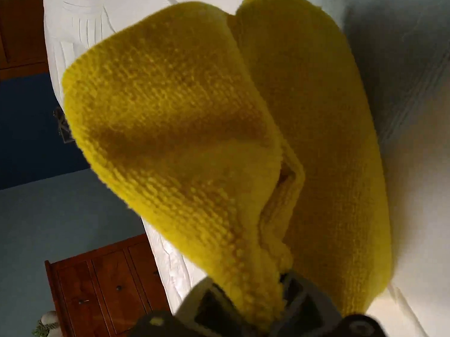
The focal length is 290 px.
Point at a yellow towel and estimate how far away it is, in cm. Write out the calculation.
Position in the image: (203, 112)
Edge pixels: (197, 2), (259, 328)
Apparent span = √((259 − 197)² + (328 − 2)²) = 332 px
Real span ≈ 10.1 cm
Depth = focal length × real span / apparent span = 290 × 10.1 / 332 = 8.8 cm
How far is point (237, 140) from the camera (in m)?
0.090
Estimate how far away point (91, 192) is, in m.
2.452
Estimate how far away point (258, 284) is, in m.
0.083
